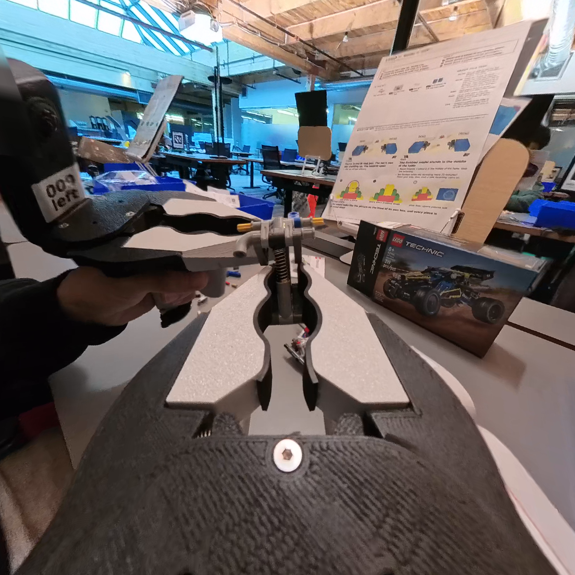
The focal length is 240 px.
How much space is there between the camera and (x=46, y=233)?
17.1 cm

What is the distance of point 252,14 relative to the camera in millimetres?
4430

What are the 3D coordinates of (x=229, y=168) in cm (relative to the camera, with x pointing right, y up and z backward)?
(-95.1, 193.9, -394.0)

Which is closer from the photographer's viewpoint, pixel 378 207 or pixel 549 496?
pixel 549 496

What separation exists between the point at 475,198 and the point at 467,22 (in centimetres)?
669.3

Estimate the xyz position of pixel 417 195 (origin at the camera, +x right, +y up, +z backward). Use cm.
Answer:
(26.3, 18.6, -48.9)

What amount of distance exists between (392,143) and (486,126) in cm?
16.4

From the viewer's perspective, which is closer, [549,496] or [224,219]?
[224,219]

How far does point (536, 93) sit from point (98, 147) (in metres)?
7.202

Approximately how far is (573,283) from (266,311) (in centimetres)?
124.2

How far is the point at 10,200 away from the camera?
0.499 ft

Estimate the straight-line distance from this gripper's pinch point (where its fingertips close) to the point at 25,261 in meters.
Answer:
0.634

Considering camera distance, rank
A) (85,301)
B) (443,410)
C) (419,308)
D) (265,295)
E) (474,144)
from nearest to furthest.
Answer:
(443,410)
(265,295)
(85,301)
(419,308)
(474,144)

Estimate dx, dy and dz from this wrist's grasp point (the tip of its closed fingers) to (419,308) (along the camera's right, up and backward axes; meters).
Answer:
(0.221, -0.049, -0.251)

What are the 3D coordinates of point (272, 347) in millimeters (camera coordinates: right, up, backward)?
(-20, -84, -340)

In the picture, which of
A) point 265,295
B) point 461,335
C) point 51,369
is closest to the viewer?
point 265,295

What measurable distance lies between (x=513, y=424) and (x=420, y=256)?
236 millimetres

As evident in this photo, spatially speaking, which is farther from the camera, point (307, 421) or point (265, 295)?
point (307, 421)

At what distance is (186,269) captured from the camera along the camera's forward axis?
0.526ft

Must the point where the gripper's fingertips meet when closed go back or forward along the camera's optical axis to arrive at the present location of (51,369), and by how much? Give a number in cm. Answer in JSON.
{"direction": "forward", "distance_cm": 8.8}

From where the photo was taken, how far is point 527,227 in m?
1.270

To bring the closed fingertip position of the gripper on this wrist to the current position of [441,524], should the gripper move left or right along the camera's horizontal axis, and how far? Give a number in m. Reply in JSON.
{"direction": "right", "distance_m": 0.026}

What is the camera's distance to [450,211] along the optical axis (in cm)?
45.1

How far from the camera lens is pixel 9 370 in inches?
8.64

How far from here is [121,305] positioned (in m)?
0.202

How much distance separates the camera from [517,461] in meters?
0.225

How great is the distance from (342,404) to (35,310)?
0.280 m
